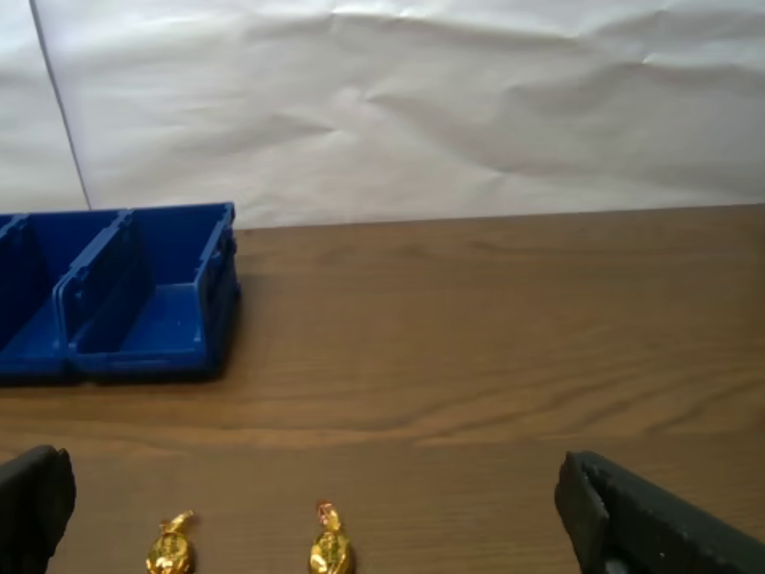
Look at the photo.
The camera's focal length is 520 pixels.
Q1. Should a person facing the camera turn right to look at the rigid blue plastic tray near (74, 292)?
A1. yes

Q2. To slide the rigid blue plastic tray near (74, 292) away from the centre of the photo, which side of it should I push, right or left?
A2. right

